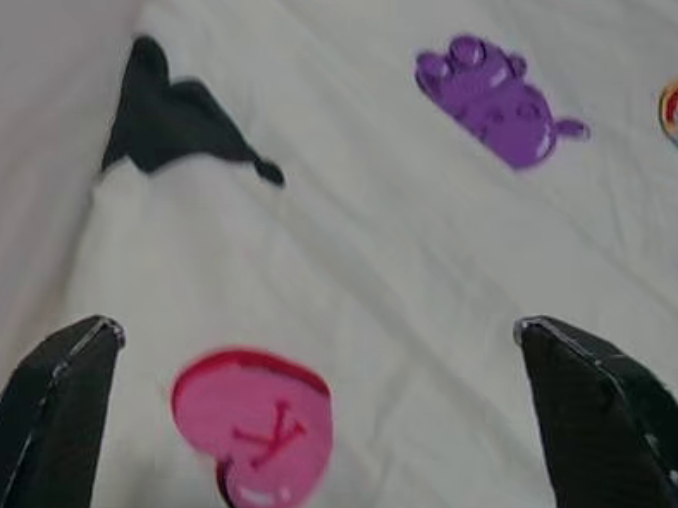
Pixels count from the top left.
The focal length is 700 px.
Q1. Of the spot at pixel (567, 488) and the spot at pixel (62, 112), is the latter farther from the camera? True or false?
A1. true

Q2. Depth of the spot at pixel (291, 130) from the viewer?
A2. around 38.3 centimeters

Q3. Taking depth into account, what's the distance between the spot at pixel (405, 469) and the spot at pixel (291, 130)?
A3. around 19.0 centimeters

Q4. Estimate, in the real 3D scene, the distance from the spot at pixel (62, 112) to the spot at pixel (190, 379).
A4. around 24.2 centimeters

Q5. Estimate how far from the lens the spot at pixel (188, 341) is.
A5. around 29.2 centimeters

Q6. Which is nearer in depth, the spot at pixel (405, 469) or the spot at pixel (584, 305)?
A6. the spot at pixel (405, 469)

Q7. depth from camera for the spot at pixel (190, 379)
A7. around 28.3 centimeters

Q8. Roughly how far is the spot at pixel (567, 488) from the spot at pixel (188, 341) in the actual scene?
A8. around 21.4 centimeters

